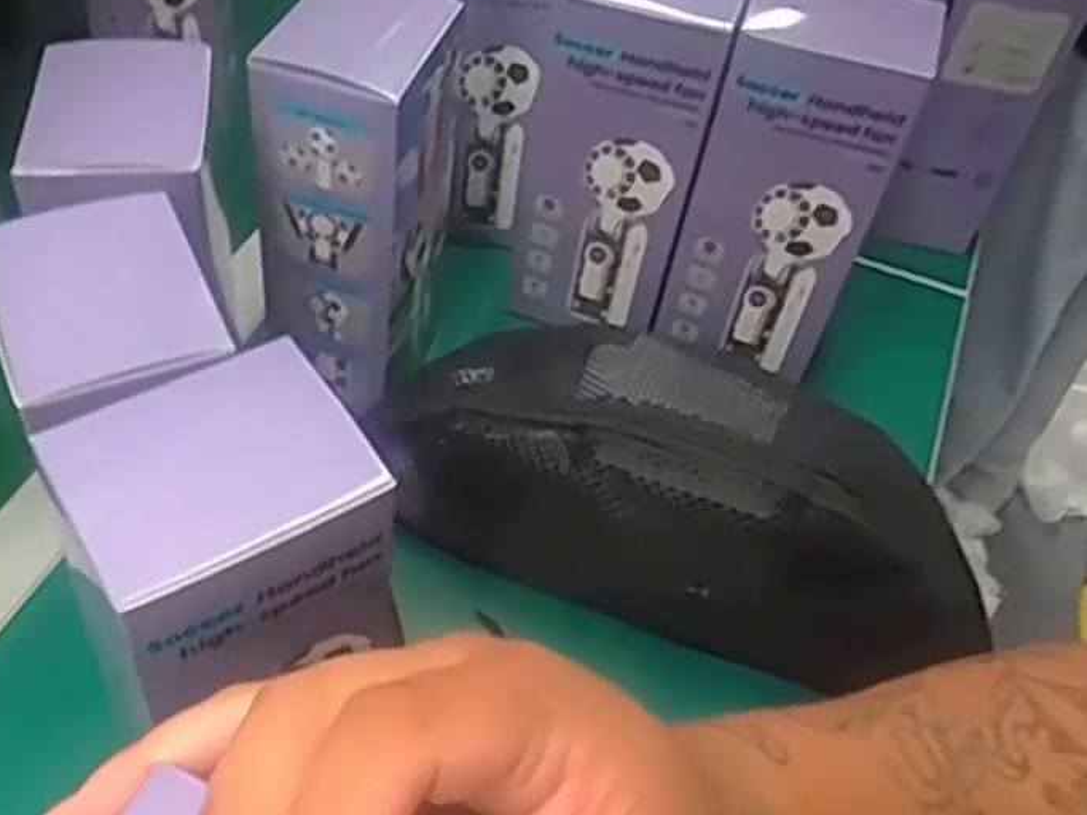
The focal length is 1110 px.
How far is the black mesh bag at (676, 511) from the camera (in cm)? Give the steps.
Opposite edges: (378, 409), (989, 640)
Physical span ~ 28.3 cm
Apparent span = sqrt((989 - 378)**2 + (640 - 409)**2) = 653 px
Depth = focal length * physical span / apparent span = 1110 * 28.3 / 653 = 48.1 cm
